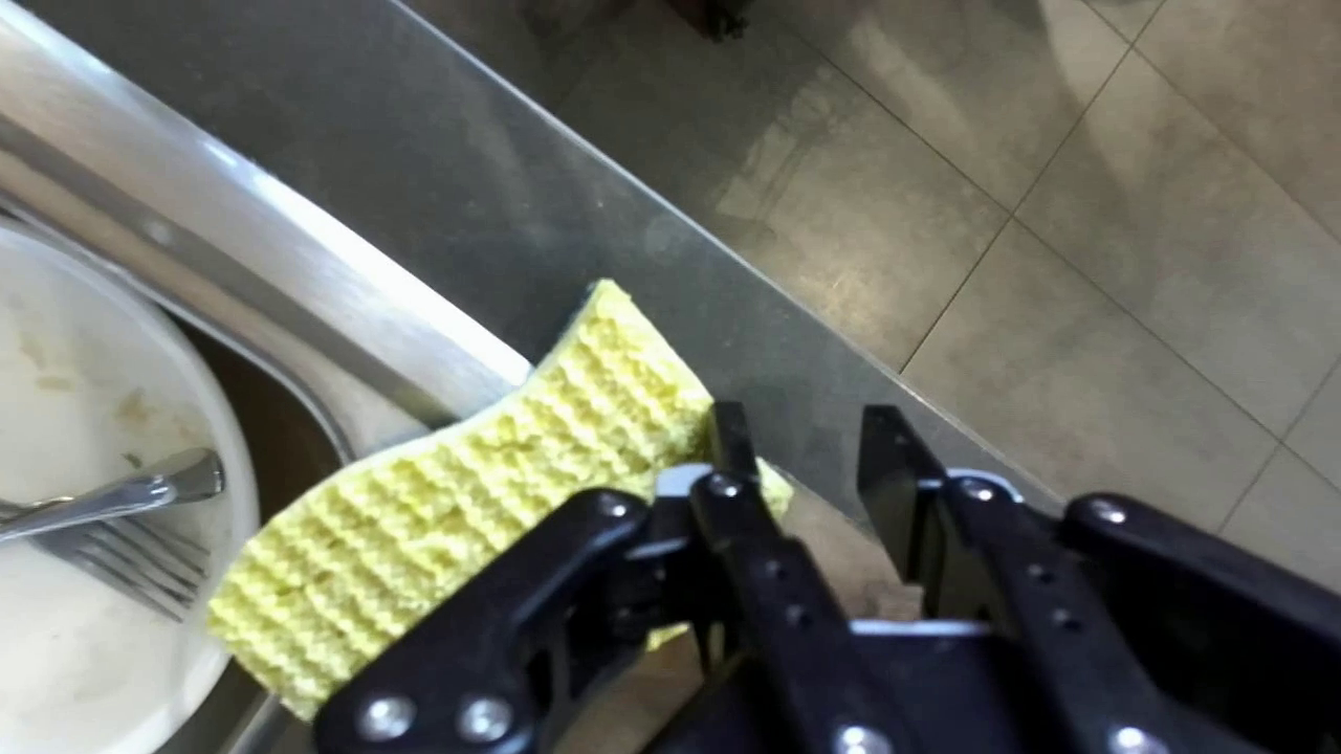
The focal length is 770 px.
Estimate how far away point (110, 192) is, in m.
0.163
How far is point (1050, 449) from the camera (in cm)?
120.0
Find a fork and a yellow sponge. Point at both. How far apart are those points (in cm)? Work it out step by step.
Fork: at (93, 544), depth ≈ 27.9 cm
Yellow sponge: at (452, 513), depth ≈ 16.6 cm
Difference across the image ≈ 16.5 cm
Depth difference = 27.9 − 16.6 = 11.3 cm
Total distance = √(difference across the image² + depth difference²) = √(16.5² + 11.3²) = 20.0 cm
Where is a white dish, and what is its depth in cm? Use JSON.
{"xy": [84, 669], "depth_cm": 28.3}
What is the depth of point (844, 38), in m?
1.066
